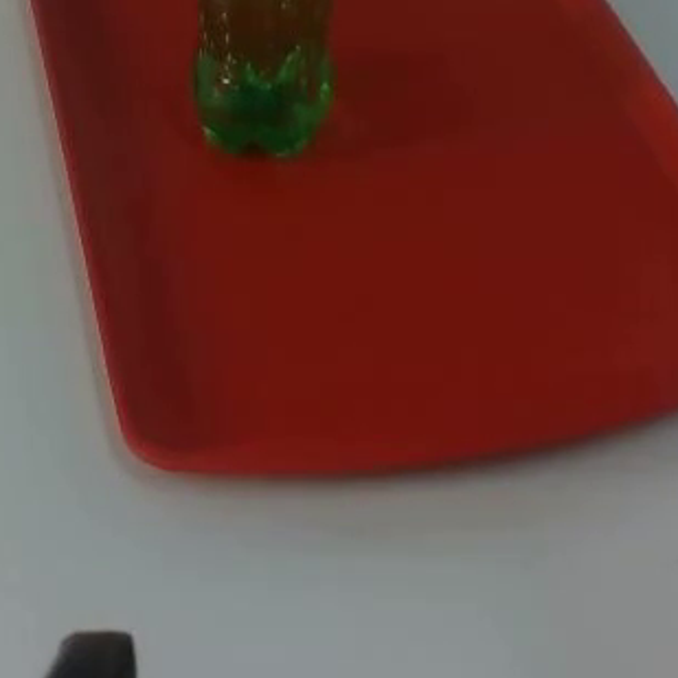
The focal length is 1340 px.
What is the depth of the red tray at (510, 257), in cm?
57.3
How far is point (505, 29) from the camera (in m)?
0.624
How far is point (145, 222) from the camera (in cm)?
55.5
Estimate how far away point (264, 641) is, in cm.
43.3
